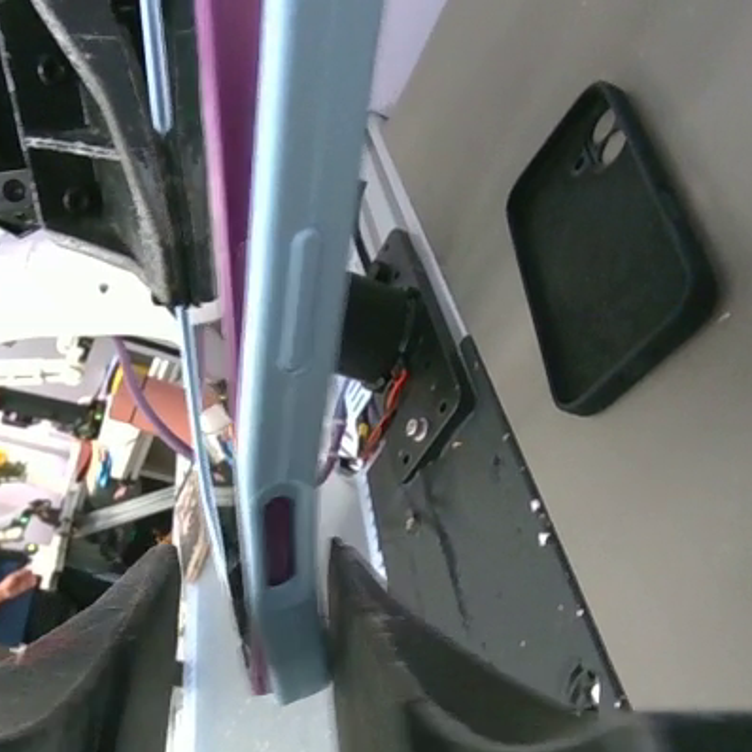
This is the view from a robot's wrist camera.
Operator: Would it be wrong to say the purple phone seen at (227, 170) is in the right half of the picture?
Robot: Yes.
Operator: Pushing the purple phone seen at (227, 170) from its right side in the image, would it travel toward the edge or the middle of the photo?
Robot: The edge.
